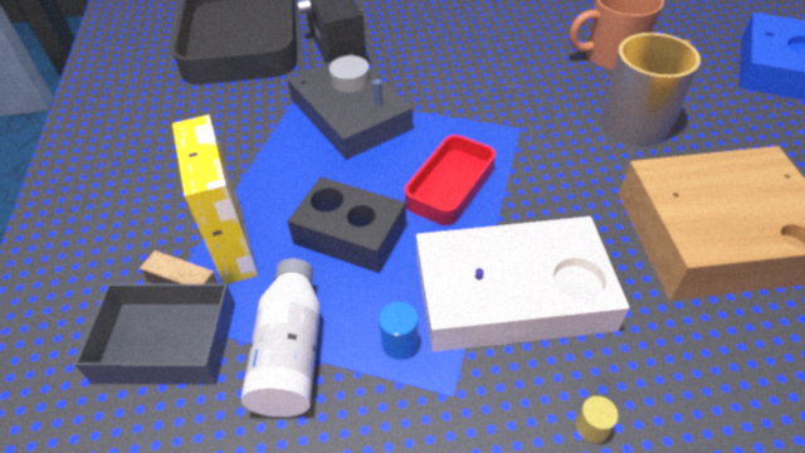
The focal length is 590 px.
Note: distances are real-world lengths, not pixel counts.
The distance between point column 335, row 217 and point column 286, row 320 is 5 in.
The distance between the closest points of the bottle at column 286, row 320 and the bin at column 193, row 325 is 1 in.
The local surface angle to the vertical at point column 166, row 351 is 90°.
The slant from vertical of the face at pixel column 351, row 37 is 0°.
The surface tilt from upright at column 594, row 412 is 90°.
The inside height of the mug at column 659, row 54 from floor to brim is 3 in.
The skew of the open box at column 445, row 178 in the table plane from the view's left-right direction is 58°.
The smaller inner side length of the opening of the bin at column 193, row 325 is 3 in.
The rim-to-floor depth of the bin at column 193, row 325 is 1 in.
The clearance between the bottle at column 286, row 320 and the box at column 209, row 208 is 1 in.
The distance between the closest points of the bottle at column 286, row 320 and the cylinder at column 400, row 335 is 2 in.
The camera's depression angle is 49°.
